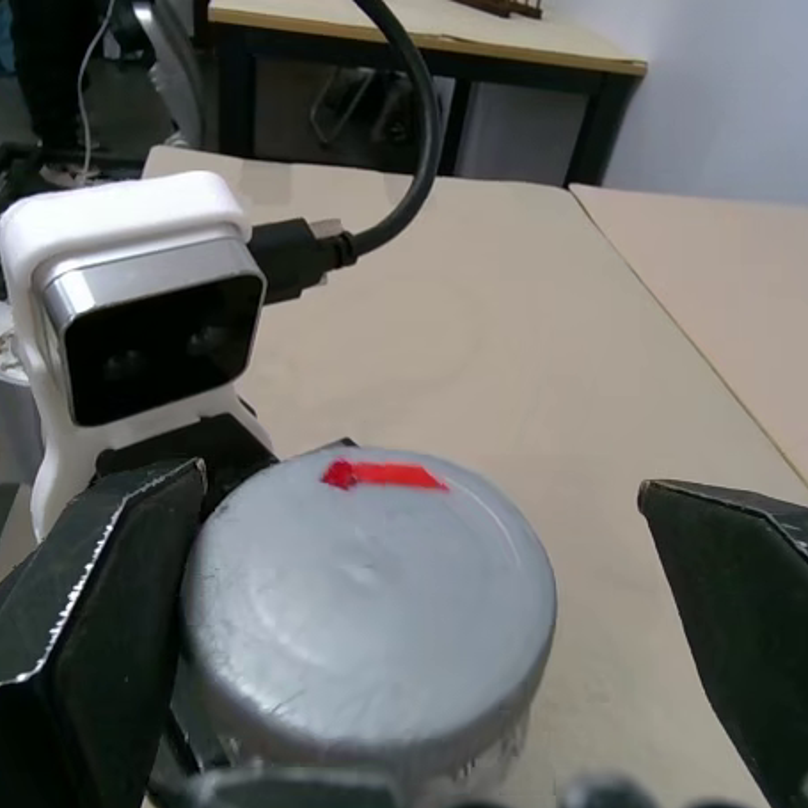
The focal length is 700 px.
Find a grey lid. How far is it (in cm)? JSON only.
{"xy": [372, 622], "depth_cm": 7.7}
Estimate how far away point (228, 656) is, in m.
0.075
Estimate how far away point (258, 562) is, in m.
0.083
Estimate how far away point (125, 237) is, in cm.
12.6
